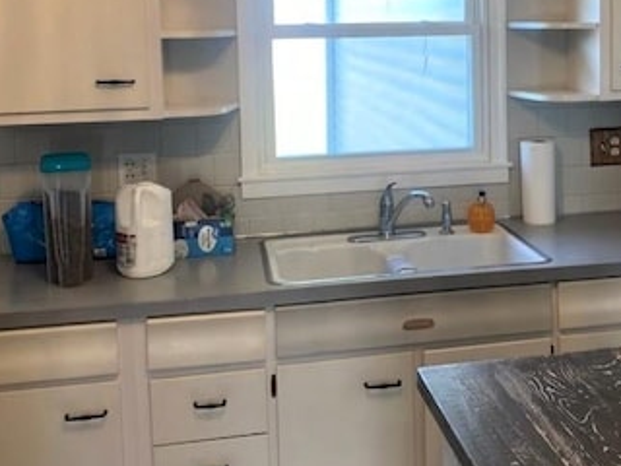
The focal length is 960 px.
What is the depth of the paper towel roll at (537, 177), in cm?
319.3
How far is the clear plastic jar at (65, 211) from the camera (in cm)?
264.3
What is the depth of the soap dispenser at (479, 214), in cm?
313.7
